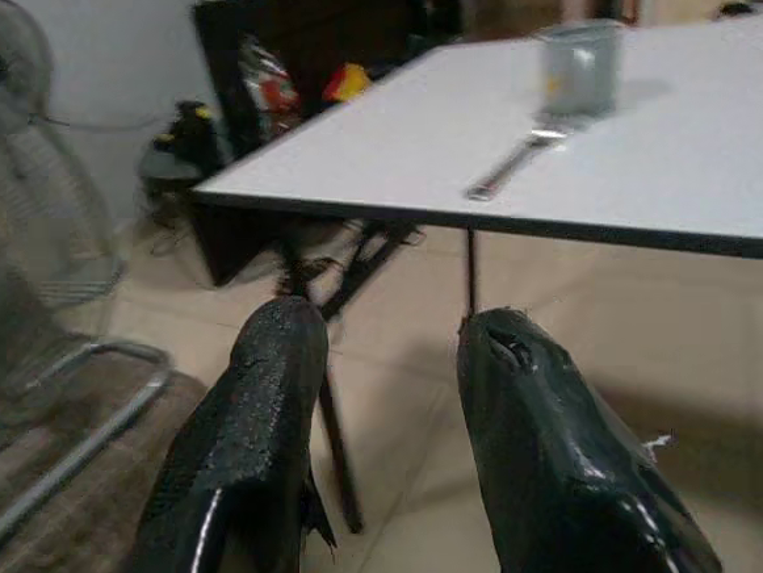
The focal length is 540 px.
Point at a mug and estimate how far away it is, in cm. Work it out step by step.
Pixel: (581, 50)
Endpoints: (544, 68), (617, 68)
Size in the image = 617 - 544 = 73 px
Actual size ≈ 7.2 cm
Distance = focal length · actual size / size in the image = 540 · 7.2 / 73 = 53.3 cm
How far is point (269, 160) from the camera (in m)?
0.639
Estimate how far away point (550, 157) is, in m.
0.489
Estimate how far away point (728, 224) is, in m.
0.344
